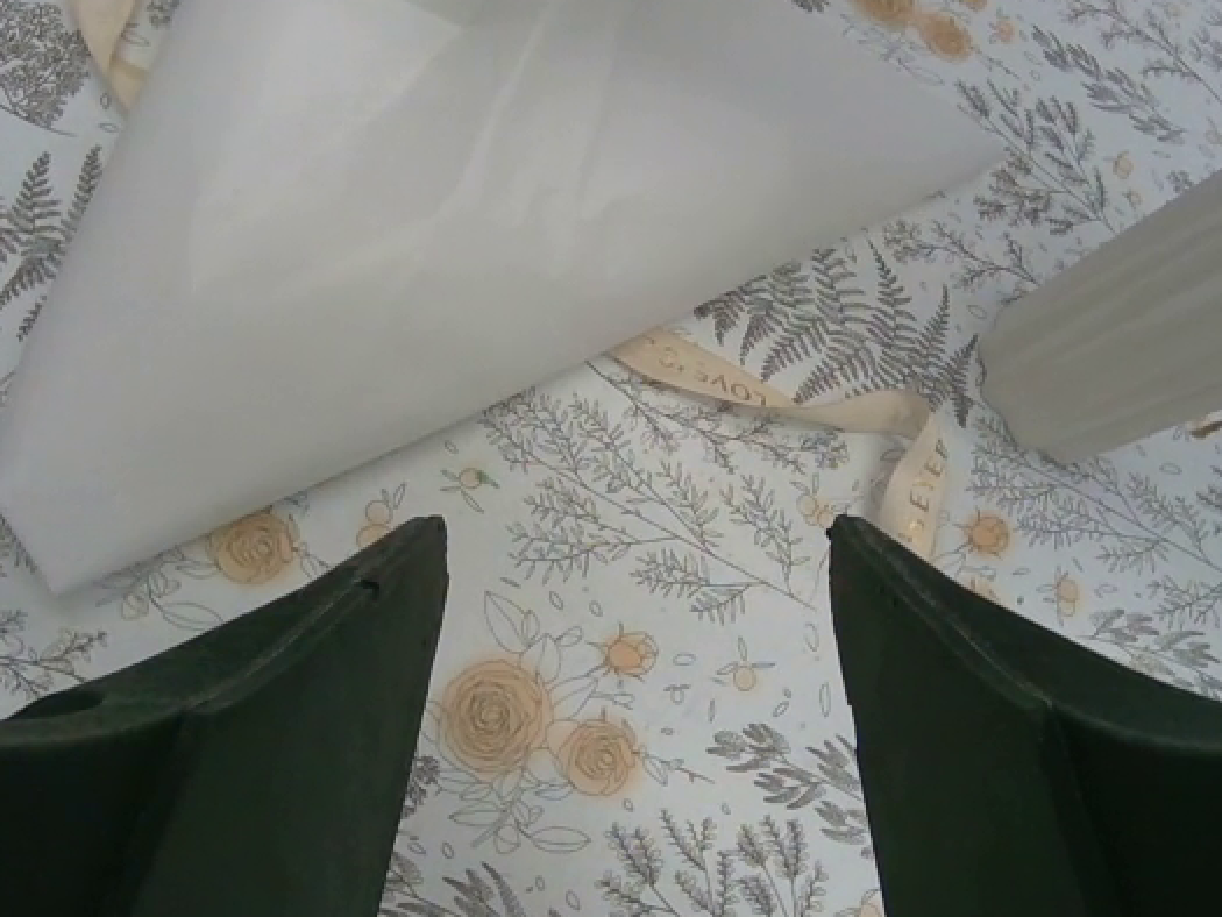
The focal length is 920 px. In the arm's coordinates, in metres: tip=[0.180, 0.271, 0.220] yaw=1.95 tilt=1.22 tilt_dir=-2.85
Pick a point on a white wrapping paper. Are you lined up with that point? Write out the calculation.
White wrapping paper: pixel (469, 122)
Where the gripper would land if lowered straight down: (509, 652)
Gap right in the picture ≈ -0.030 m
Gap up in the picture ≈ 0.171 m
Picture right, in the arm's axes = (cos(yaw), sin(yaw)) = (cos(1.95), sin(1.95)) = (-0.370, 0.929)
Picture up, in the arm's axes = (-sin(yaw), cos(yaw)) = (-0.929, -0.370)
Move = gap right · picture right + gap up · picture up = -0.030 · (-0.370, 0.929) + 0.171 · (-0.929, -0.370) = (-0.148, -0.091) m
Goal = tip + move = (0.180, 0.271) + (-0.148, -0.091) = (0.032, 0.180) m
Length of the move = √((-0.148)² + (-0.091)²) = 0.174 m
Lined up (within 0.02 m)? 0.174 ≥ 0.02, so no
